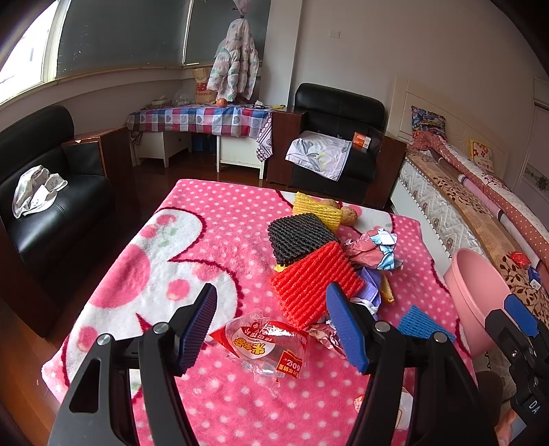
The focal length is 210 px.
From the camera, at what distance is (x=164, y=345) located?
6.5 centimetres

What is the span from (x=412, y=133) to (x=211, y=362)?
6.692 feet

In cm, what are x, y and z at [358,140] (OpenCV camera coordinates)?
(66.5, -71.1, 143.4)

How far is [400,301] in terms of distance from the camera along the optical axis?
24.2 centimetres

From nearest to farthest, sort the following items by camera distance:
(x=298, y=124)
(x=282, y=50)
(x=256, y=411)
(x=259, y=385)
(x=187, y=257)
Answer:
(x=256, y=411) → (x=259, y=385) → (x=187, y=257) → (x=298, y=124) → (x=282, y=50)

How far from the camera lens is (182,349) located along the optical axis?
6.6 cm

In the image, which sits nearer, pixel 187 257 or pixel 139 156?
pixel 187 257

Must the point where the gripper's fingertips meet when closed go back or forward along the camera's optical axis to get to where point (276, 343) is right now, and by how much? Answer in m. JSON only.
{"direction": "forward", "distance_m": 0.038}

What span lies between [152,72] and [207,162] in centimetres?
109.1

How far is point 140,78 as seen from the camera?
3.926 ft

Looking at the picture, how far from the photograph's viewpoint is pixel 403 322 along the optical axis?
20.7cm

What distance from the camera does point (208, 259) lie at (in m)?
0.267

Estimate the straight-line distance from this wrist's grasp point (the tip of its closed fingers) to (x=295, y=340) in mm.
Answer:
77

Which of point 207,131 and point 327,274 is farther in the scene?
point 207,131

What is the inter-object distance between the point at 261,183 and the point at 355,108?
102.8cm

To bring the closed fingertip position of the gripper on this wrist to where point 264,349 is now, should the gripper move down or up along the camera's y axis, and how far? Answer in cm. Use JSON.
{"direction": "down", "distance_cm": 6.5}

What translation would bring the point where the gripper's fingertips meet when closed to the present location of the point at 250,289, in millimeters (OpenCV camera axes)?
(-25, 31, 110)

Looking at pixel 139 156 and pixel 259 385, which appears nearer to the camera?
pixel 259 385

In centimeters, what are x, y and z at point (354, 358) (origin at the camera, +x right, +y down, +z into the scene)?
(3.3, 4.9, 6.8)

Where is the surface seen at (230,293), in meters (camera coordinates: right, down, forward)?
(-0.048, 0.069, 0.232)

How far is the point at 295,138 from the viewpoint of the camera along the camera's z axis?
1247mm

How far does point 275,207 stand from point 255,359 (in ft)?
0.881

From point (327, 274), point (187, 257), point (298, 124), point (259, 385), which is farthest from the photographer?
point (298, 124)

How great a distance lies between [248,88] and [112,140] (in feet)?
3.920

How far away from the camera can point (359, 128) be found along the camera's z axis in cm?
146.5

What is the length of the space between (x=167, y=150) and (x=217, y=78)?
73.6 centimetres

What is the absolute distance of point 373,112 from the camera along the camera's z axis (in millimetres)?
1428
